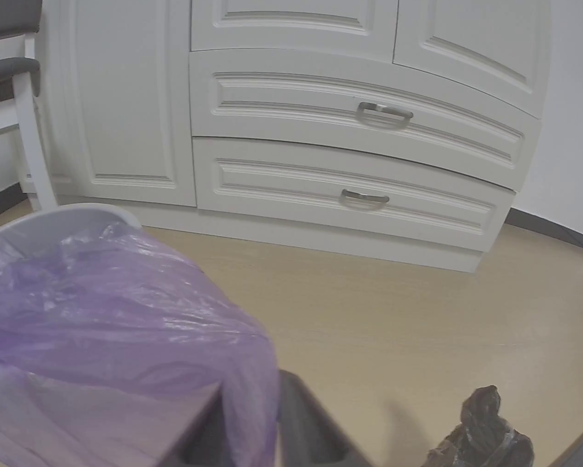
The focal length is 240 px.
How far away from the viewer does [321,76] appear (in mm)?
415

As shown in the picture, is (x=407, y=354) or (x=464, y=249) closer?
(x=407, y=354)

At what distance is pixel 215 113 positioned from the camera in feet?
1.51

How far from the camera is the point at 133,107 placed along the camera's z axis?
45.2 centimetres

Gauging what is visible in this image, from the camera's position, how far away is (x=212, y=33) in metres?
0.38

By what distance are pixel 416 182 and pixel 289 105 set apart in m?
0.32

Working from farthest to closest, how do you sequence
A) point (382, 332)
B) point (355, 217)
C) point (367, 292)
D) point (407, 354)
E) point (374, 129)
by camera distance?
point (355, 217) > point (367, 292) > point (374, 129) > point (382, 332) > point (407, 354)

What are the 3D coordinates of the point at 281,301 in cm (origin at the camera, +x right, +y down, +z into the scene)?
(-1.8, 13.1, 45.6)

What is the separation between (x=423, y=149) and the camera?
46.5 centimetres

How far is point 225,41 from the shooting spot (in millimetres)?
389

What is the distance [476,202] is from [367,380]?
482 mm

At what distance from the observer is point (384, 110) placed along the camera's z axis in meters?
0.43

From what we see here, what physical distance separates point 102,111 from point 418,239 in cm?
86.2

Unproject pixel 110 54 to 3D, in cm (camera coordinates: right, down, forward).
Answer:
(-40.2, -43.0, 38.3)

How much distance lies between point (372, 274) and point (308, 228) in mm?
191

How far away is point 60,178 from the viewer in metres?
0.55

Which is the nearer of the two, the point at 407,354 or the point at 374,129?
the point at 407,354

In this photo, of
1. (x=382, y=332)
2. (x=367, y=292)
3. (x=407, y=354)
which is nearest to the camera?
(x=407, y=354)

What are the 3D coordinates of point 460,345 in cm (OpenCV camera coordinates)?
(34.3, 21.2, 40.0)

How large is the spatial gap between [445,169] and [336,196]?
0.829 ft

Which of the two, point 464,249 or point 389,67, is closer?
point 389,67

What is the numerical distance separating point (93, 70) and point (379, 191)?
2.449 feet

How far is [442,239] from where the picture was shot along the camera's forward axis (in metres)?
0.57
